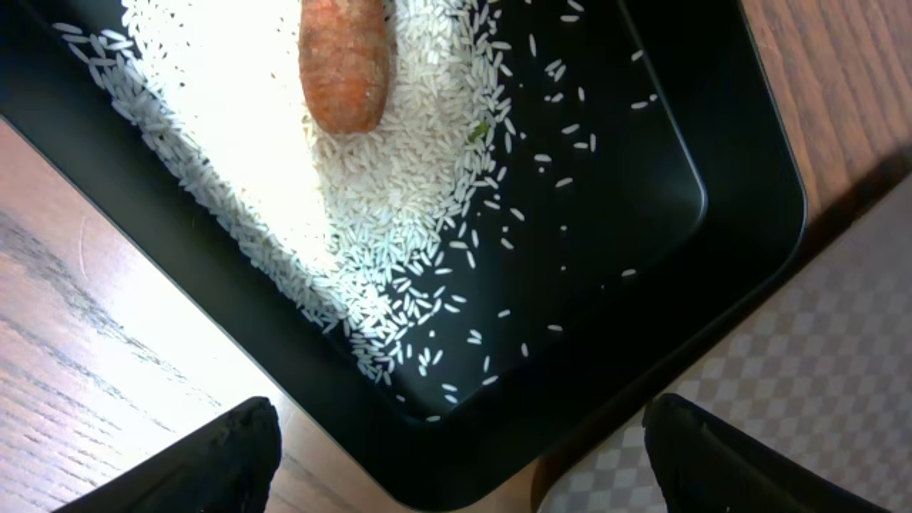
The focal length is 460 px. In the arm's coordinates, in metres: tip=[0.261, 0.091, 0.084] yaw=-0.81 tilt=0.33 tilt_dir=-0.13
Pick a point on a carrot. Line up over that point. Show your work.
Carrot: at (344, 59)
Where the gripper would land: (397, 284)
Offset right in the picture: about -0.017 m
Offset up in the picture: about 0.077 m
Picture right, in the arm's axes = (cos(yaw), sin(yaw)) = (cos(-0.81), sin(-0.81)) = (0.689, -0.724)
Picture up, in the arm's axes = (-sin(yaw), cos(yaw)) = (0.724, 0.689)
Move = offset right * picture right + offset up * picture up = -0.017 * (0.689, -0.724) + 0.077 * (0.724, 0.689) = (0.044, 0.065) m
Goal = tip + move = (0.261, 0.091) + (0.044, 0.065) = (0.305, 0.156) m
Distance to move = sqrt(0.044^2 + 0.065^2) = 0.078 m
Lined up to begin with (within 0.02 m)? 0.078 >= 0.02, so no
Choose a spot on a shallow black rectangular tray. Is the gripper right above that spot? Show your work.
Shallow black rectangular tray: at (720, 205)
Where the gripper would land: (397, 284)
Offset right in the picture: about 0.140 m
Offset up in the picture: about 0.030 m
Picture right, in the arm's axes = (cos(yaw), sin(yaw)) = (cos(-0.81), sin(-0.81)) = (0.689, -0.724)
Picture up, in the arm's axes = (-sin(yaw), cos(yaw)) = (0.724, 0.689)
Move = offset right * picture right + offset up * picture up = 0.140 * (0.689, -0.724) + 0.030 * (0.724, 0.689) = (0.118, -0.081) m
Goal = tip + move = (0.261, 0.091) + (0.118, -0.081) = (0.379, 0.010) m
Distance to move = sqrt(0.118^2 + (-0.081)^2) = 0.143 m
Lined up (within 0.02 m)? 0.143 >= 0.02, so no
